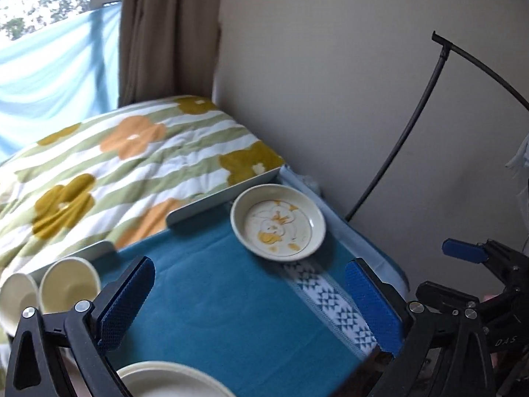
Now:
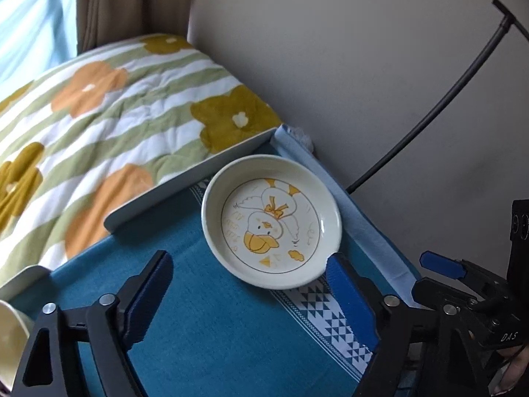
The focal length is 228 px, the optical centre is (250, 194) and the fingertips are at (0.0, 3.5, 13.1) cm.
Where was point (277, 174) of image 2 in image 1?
[282, 197]
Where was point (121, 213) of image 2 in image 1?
[177, 215]
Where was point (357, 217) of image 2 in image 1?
[339, 223]
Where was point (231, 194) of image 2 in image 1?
[250, 208]
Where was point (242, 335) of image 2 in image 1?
[255, 296]
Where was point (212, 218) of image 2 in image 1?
[238, 221]
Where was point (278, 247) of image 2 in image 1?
[281, 240]
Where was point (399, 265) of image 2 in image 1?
[376, 257]
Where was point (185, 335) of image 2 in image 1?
[214, 293]
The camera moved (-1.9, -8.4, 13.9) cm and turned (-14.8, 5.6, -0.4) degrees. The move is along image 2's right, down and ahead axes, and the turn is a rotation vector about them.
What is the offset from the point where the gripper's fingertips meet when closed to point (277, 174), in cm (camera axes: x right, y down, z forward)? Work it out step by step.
Match in image 1: (282, 197)
Lens distortion: small
Without the rotation = (282, 197) rotated by (14.8, -5.6, 0.4) degrees = (260, 137)
Parallax in y = 137 - 174 = -37 px
Pixels from centre = 137 - 194 = -57 px
Depth = (focal length * move down - pixels from centre * move ahead) / parallax = (228 * (-8.4) - (-57) * 13.9) / (-37) = (-1915.2 - (-792.3)) / (-37) = -1122.9 / (-37) = 30.3 cm
Right of the camera = (x - centre x) * depth / focal length = (277 - 250) * 30.3 / 228 = 3.6 cm
Down from the camera = (y - centre y) * depth / focal length = (174 - 194) * 30.3 / 228 = -2.7 cm
Offset = (right, down, depth) - fingertips = (3.6, -2.7, 30.3) - (0.0, 3.5, 13.1) = (3.6, -6.2, 17.2) cm
Between the fingers? no
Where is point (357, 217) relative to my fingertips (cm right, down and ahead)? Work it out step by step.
Match in image 1: (339, 223)
Lens distortion: small
Without the rotation = (339, 223) rotated by (14.8, -5.6, 0.4) degrees = (314, 164)
Parallax in y = 164 - 217 = -53 px
Pixels from centre = 164 - 194 = -30 px
Depth = (focal length * move down - pixels from centre * move ahead) / parallax = (228 * (-8.4) - (-30) * 13.9) / (-53) = (-1915.2 - (-417)) / (-53) = -1498.2 / (-53) = 28.3 cm
Right of the camera ≈ 14.4 cm
Down from the camera ≈ 3.2 cm
Offset = (right, down, depth) - fingertips = (14.4, 3.2, 28.3) - (0.0, 3.5, 13.1) = (14.4, -0.3, 15.2) cm
Between the fingers? no
